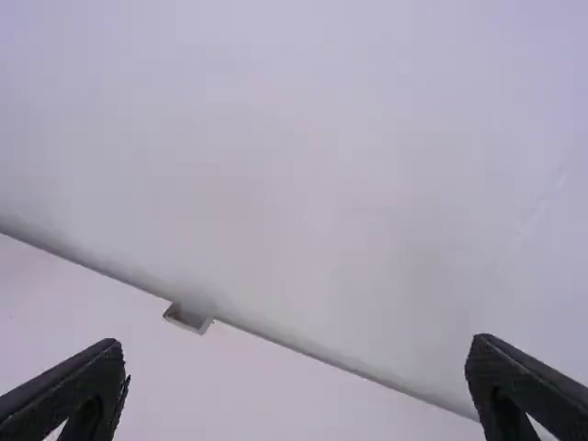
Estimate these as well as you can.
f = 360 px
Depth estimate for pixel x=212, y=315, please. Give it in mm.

542 mm or so.

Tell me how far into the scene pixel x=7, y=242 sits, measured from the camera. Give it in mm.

The depth is 550 mm.

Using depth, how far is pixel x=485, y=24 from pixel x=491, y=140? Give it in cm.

Around 9.2 cm, point to point.

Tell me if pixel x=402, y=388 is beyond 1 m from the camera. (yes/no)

no

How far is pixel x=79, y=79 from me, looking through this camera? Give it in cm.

That's 41.0 cm.

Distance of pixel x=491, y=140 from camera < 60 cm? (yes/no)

yes

